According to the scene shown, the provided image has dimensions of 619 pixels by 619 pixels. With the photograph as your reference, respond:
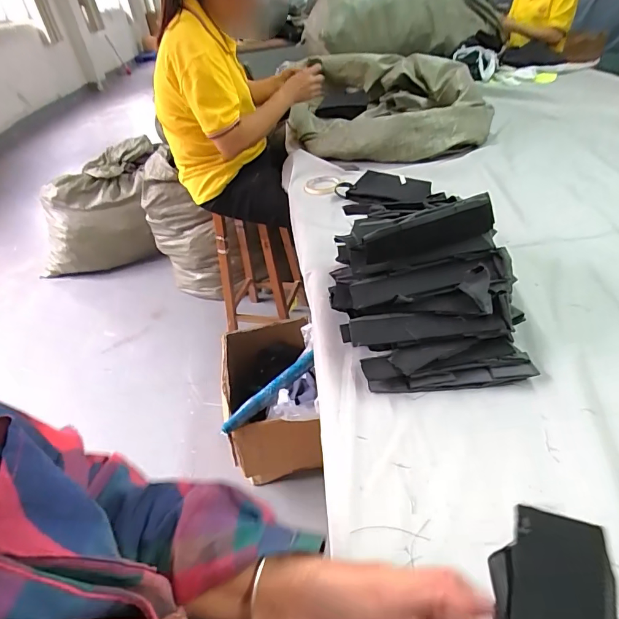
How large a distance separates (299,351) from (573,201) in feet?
2.811

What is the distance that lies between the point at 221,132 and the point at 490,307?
931mm

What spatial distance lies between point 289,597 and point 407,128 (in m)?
1.063

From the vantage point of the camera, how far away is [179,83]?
1.144 metres

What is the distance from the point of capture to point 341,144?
3.803 feet

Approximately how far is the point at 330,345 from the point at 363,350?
1.96 inches

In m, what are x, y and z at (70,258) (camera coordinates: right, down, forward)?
(-1.288, -0.277, 2.278)

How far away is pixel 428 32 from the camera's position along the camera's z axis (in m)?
2.052

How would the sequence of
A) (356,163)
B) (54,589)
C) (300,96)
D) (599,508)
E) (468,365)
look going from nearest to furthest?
(54,589) < (599,508) < (468,365) < (356,163) < (300,96)

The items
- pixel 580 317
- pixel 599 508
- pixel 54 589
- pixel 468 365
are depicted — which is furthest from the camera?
pixel 580 317

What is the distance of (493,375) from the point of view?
510 mm

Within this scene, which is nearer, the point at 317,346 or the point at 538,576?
the point at 538,576

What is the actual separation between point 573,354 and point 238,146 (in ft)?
3.321

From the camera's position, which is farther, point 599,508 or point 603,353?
point 603,353

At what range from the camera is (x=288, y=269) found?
1788 mm

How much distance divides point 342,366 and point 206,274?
4.881 feet

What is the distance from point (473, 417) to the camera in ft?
1.575

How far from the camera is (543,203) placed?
88.4cm

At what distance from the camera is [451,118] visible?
3.590 ft

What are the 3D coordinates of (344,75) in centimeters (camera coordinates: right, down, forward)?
(13.8, -92.7, 167.4)

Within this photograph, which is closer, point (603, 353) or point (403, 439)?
point (403, 439)

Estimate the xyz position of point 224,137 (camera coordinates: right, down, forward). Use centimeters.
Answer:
(-23.7, -47.9, 117.6)

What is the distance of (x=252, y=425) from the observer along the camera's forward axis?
43.00 inches
